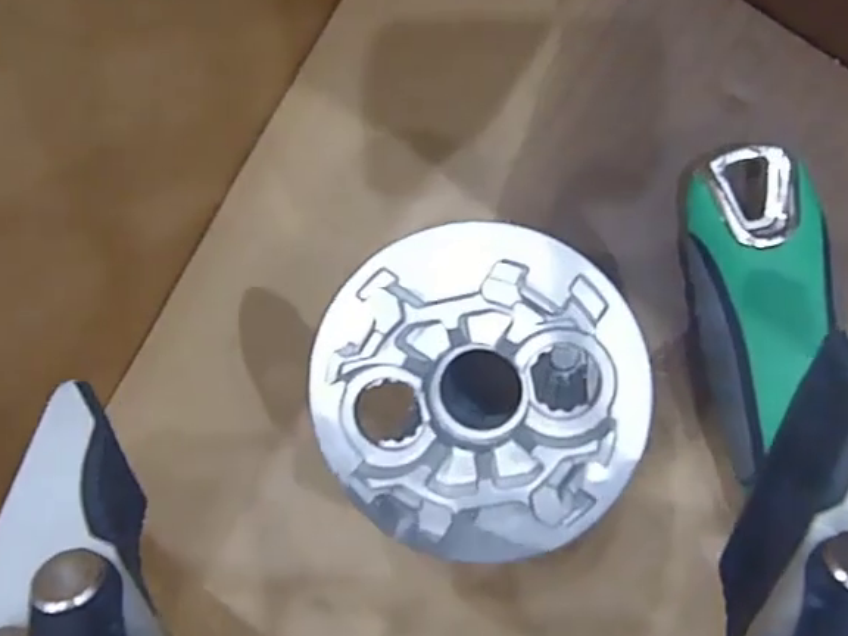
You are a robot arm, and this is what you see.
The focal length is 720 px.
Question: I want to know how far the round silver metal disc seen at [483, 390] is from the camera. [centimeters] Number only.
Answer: 12.3

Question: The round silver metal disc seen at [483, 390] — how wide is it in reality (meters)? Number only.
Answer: 0.059

